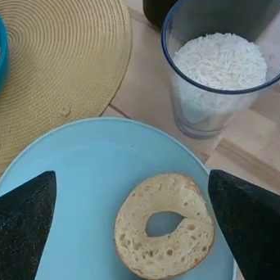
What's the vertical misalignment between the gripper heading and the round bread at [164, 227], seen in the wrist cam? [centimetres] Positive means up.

-12.5

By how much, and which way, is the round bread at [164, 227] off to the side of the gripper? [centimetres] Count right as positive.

+4.2

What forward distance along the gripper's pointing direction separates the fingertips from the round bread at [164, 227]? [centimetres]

13.0

